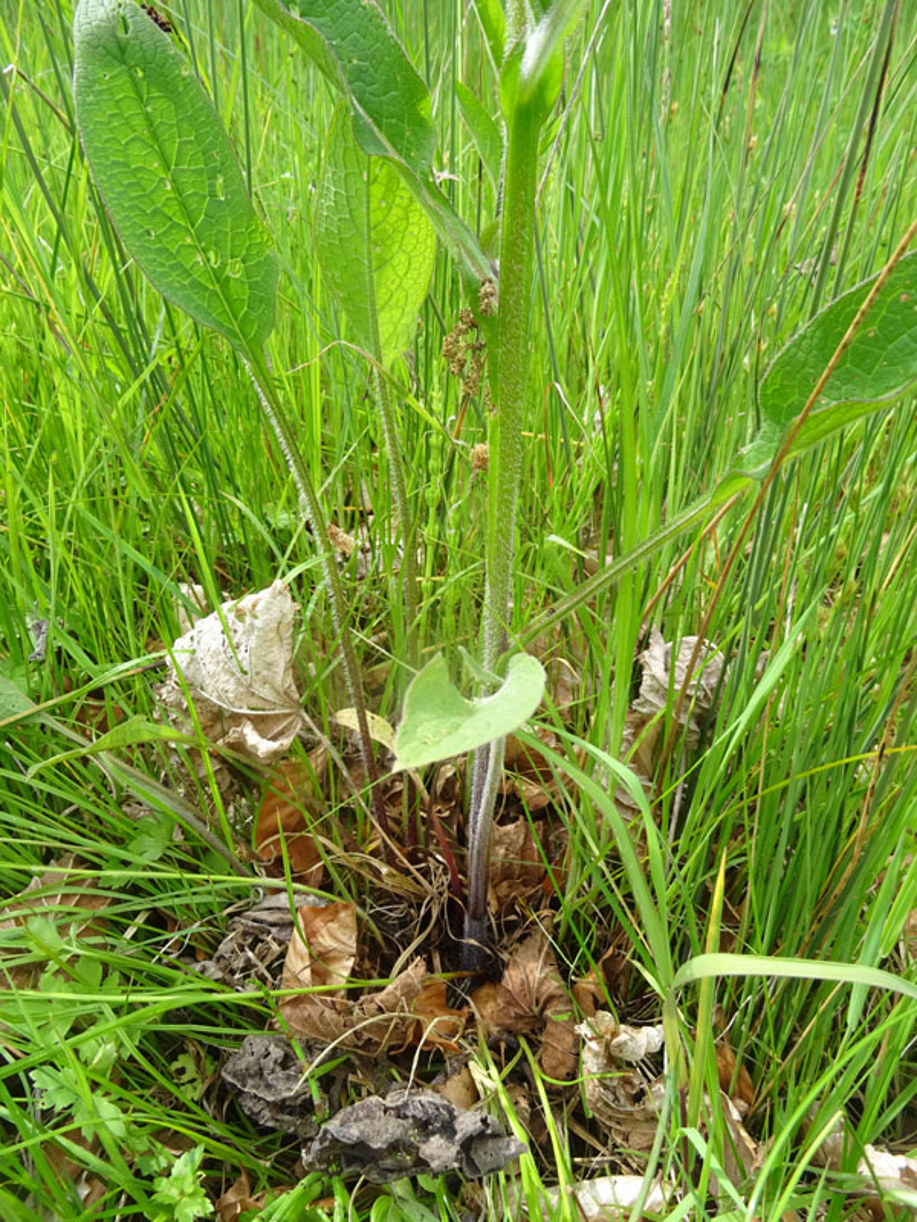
(1) What would you say the width of the thin green stalk at (502, 484) is in inches? Digits only.
Solution: 0.4
(2) Before the grasp: does the lance-shaped leaf at (373, 243) fit within a 0.9 inches grip aperture? (Y/N)
Solution: N.
(3) Okay, and how long is the dry plant debris at (411, 1138) in inches? Digits only.
Solution: 2.9
(4) Let me know the depth of the lance-shaped leaf at (373, 243). Answer in inches. Digits only.
Solution: 16.7
